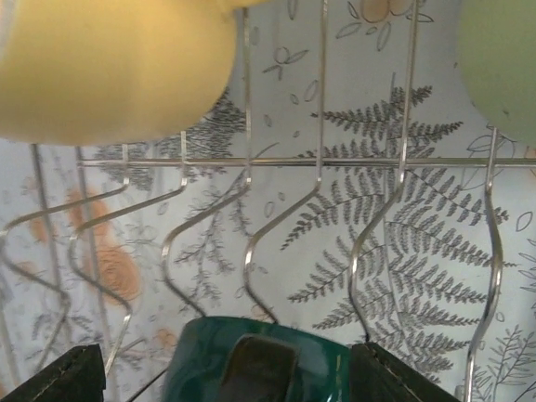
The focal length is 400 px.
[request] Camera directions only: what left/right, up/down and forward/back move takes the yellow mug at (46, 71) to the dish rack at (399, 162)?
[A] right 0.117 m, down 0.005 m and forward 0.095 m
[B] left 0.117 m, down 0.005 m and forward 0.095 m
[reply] [A]
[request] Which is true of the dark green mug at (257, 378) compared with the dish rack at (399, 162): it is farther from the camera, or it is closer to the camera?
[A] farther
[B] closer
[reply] [B]
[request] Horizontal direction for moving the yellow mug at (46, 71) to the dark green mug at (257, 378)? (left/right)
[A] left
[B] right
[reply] [B]
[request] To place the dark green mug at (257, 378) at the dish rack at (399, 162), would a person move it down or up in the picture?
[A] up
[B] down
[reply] [A]
